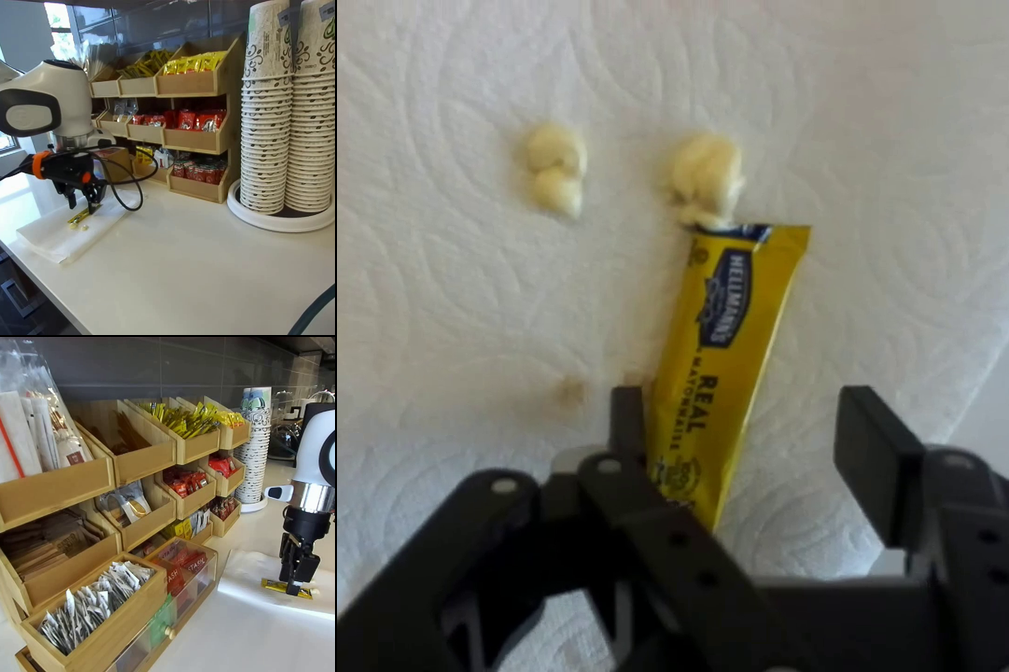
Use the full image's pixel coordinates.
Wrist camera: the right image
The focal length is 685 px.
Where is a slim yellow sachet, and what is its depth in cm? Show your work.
Pixel: (714, 373)
Opposite edges: (663, 347), (760, 378)
Span in the image = sqrt((760 - 663)**2 + (378 - 347)**2) = 102 px
Physical span ~ 2.4 cm
Depth = focal length * physical span / span in the image = 685 * 2.4 / 102 = 16.1 cm
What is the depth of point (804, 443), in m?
0.182
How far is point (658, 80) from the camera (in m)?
0.127
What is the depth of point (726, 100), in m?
0.131
